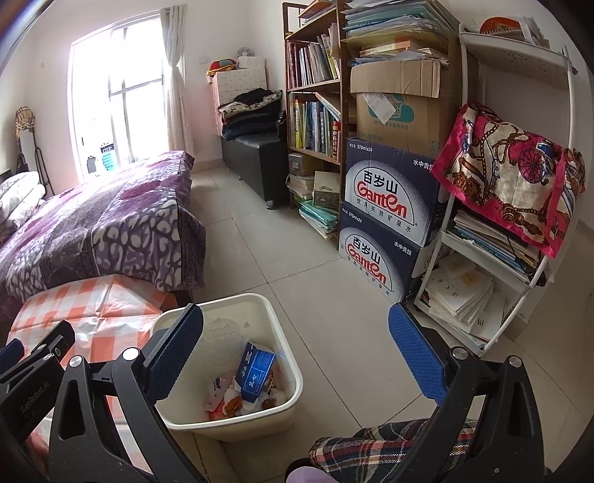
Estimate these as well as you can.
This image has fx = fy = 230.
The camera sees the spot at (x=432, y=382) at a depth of 6.2 centimetres.
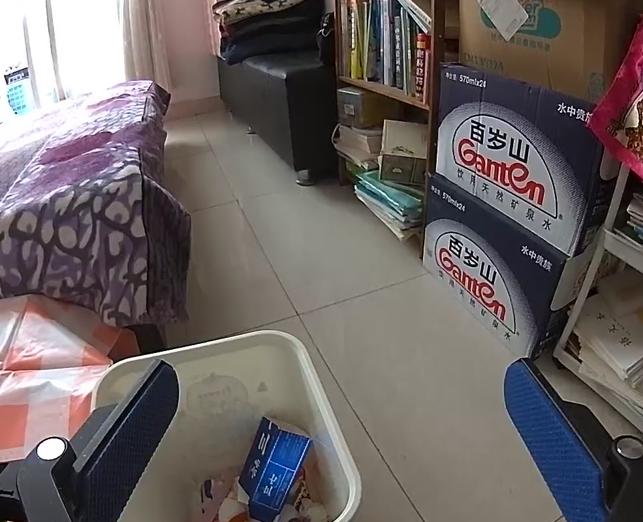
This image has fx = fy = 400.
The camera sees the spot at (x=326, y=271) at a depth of 93.4 centimetres.
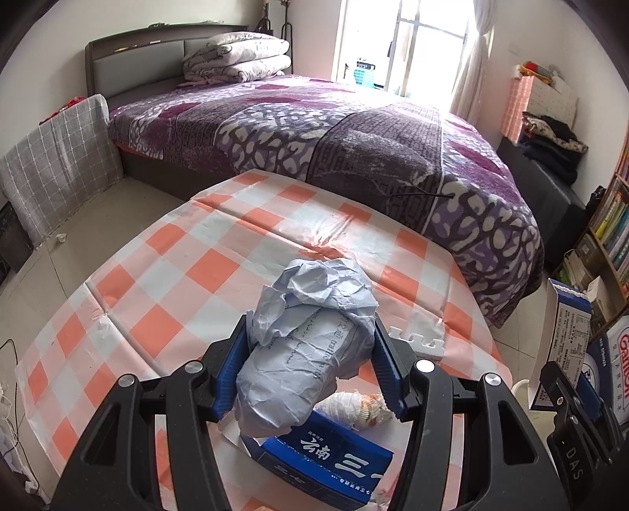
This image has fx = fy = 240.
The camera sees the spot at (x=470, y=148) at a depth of 60.1 centimetres.
